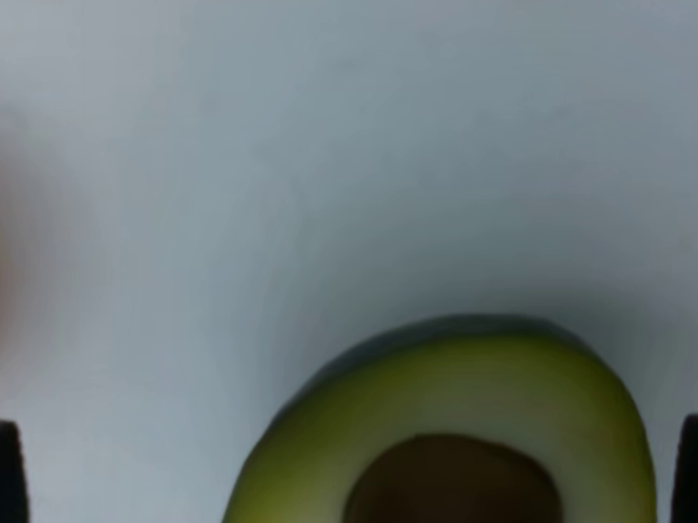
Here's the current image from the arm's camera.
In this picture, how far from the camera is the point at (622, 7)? around 17.0 cm
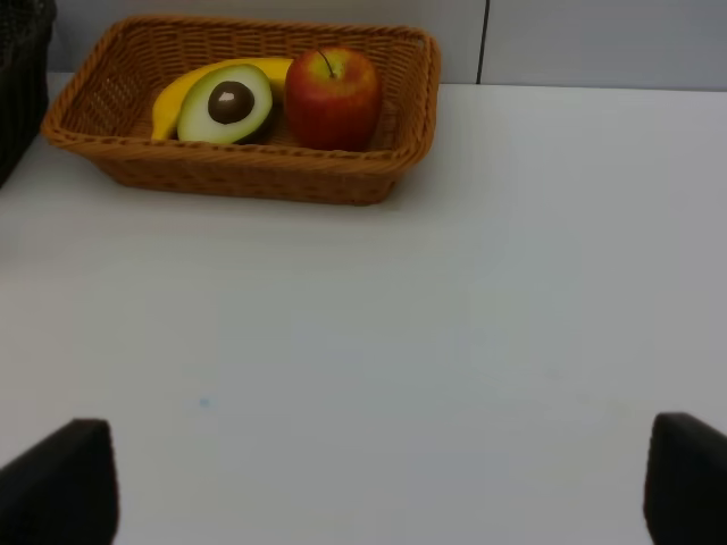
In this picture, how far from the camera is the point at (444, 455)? around 42.4 cm
